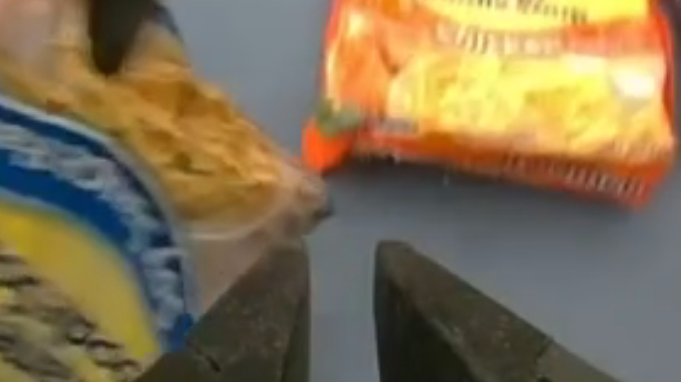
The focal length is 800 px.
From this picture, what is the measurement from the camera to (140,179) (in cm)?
15.1

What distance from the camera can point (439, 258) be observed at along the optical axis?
0.278 m

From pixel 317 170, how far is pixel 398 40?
0.186 ft

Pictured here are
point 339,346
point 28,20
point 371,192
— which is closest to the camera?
point 28,20

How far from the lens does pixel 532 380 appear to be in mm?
70

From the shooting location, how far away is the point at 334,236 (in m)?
0.280

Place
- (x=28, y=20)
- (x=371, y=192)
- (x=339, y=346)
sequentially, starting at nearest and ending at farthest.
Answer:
(x=28, y=20) → (x=339, y=346) → (x=371, y=192)

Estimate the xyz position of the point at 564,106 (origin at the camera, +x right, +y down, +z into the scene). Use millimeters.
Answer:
(76, -29, 278)

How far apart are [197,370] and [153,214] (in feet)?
0.294

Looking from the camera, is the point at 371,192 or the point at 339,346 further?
the point at 371,192

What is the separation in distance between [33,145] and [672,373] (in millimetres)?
212

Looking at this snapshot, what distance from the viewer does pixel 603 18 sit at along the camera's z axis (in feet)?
1.016

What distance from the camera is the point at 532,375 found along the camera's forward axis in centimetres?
7.1

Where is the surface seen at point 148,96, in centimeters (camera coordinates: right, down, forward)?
(-3.8, -1.9, 15.2)

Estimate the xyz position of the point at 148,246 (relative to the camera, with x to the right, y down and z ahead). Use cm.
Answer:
(-3.8, 1.1, 15.5)

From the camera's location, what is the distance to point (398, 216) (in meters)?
0.286

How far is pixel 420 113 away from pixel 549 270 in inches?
2.71

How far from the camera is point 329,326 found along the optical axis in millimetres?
260

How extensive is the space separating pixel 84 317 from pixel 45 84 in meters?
0.045

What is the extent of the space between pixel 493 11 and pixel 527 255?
96 millimetres

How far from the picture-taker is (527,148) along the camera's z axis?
271mm
